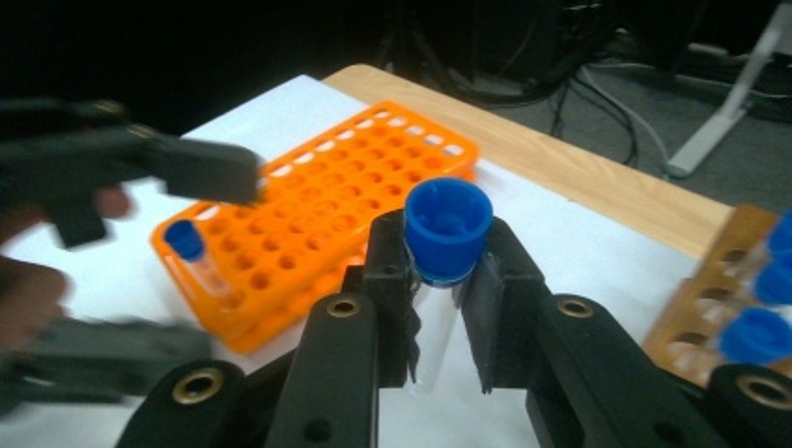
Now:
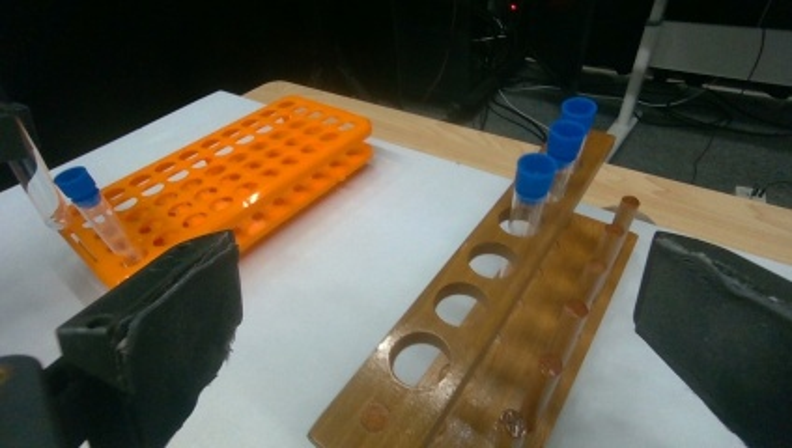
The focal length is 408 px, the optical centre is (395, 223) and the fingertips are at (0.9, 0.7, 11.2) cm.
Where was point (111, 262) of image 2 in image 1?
[206, 302]
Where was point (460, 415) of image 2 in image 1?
out of view
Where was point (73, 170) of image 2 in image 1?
[181, 226]
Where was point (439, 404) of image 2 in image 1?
out of view
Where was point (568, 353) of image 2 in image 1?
out of view
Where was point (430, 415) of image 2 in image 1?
out of view
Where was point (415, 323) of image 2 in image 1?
out of view
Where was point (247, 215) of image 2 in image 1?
[349, 256]
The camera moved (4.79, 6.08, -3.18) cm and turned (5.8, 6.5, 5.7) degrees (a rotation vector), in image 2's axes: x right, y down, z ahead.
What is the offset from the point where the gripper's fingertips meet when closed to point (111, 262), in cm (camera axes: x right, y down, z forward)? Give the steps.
In image 1: (206, 302)
Lens distortion: small
Without the rotation = (206, 302) rotated by (-5.8, -6.5, -5.7) degrees = (152, 375)
Shift in y = 375 - 262 = 113 px
Pixels from centre = 375 - 223 = 152 px
Depth = (focal length * move down - pixels from centre * move ahead) / shift = (408 * 6.08 - 152 * (-3.18)) / 113 = (2480.64 - (-483.36)) / 113 = 2964 / 113 = 26.2 cm
Right of the camera ≈ -18.5 cm
Down from the camera ≈ 2.5 cm
Offset = (right, down, depth) - fingertips = (-18.5, 2.5, 26.2) - (0.9, 0.7, 11.2) = (-19.4, 1.8, 15.0) cm
Would closing now pinch that exact spot? no
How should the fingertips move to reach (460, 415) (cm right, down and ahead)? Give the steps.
In image 1: out of view, so can't triangulate
Depth ≈ 20.4 cm
Right of the camera = (x - centre x) * depth / focal length = (460 - 395) * 20.4 / 408 = 3.2 cm
Down from the camera = (y - centre y) * depth / focal length = (415 - 223) * 20.4 / 408 = 9.6 cm
Offset = (right, down, depth) - fingertips = (3.2, 9.6, 20.4) - (0.9, 0.7, 11.2) = (2.3, 8.9, 9.2) cm
Would closing now pinch that exact spot? no
